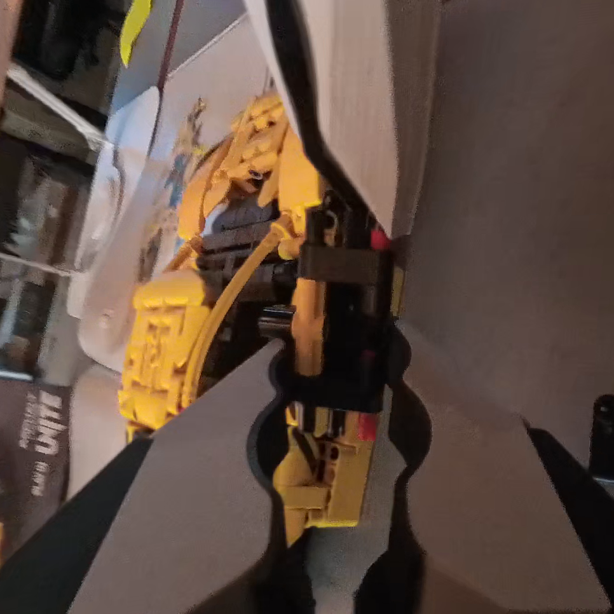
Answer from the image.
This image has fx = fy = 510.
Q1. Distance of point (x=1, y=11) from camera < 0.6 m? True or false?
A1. True.

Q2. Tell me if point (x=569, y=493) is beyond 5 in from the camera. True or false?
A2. False.

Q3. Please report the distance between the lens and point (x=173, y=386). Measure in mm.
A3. 184 mm.

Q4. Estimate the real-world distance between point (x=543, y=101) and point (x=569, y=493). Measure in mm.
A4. 141 mm.

